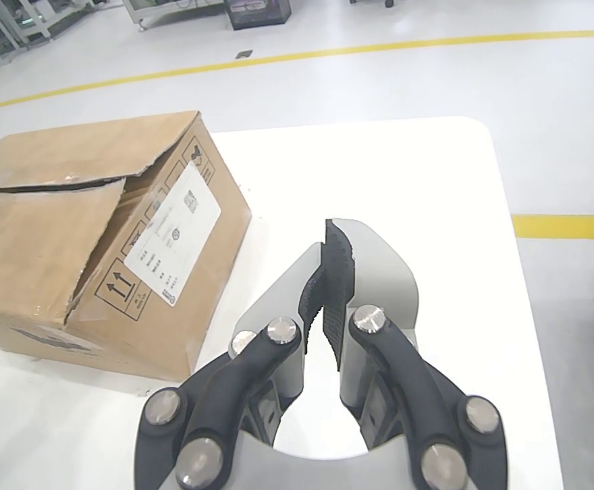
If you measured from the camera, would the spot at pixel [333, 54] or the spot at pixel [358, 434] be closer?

the spot at pixel [358, 434]

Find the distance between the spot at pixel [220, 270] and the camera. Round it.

0.4 m

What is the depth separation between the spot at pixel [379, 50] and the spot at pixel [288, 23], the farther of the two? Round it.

0.6 m

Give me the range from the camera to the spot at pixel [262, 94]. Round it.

2.0 m

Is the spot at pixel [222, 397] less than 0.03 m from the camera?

no

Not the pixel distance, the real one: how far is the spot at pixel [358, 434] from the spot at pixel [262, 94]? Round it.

2.0 m

